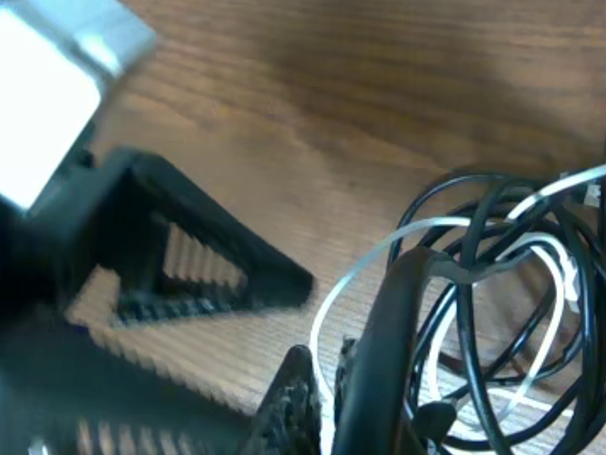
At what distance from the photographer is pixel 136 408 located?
11.9 centimetres

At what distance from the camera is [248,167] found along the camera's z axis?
36.7 centimetres

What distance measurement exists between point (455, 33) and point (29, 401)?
28.7 centimetres

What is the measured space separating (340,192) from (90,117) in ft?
0.782

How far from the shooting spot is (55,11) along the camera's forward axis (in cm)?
10.2

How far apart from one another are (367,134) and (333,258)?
0.254 ft

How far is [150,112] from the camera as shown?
0.412m

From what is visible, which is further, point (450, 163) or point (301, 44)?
point (301, 44)

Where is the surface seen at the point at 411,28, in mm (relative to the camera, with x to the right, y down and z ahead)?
(66, -120, 324)

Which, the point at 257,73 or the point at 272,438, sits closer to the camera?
the point at 272,438

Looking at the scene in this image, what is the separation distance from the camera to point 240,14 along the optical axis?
1.261 feet

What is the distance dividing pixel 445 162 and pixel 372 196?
4.7cm

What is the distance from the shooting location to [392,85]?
1.068 ft

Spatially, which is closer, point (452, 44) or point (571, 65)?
point (571, 65)

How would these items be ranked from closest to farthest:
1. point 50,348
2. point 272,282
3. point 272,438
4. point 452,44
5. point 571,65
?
point 272,438 < point 50,348 < point 272,282 < point 571,65 < point 452,44

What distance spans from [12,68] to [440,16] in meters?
0.273

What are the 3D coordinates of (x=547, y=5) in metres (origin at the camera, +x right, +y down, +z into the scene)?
(0.133, -0.121, 0.290)

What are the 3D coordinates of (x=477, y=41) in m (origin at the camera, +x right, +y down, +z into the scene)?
(0.100, -0.106, 0.305)

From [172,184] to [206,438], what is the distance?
9.3 cm

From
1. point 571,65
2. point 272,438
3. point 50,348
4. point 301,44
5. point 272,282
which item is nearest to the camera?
point 272,438

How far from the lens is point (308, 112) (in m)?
0.350

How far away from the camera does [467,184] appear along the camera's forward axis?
30.0cm

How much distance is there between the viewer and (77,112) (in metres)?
0.103
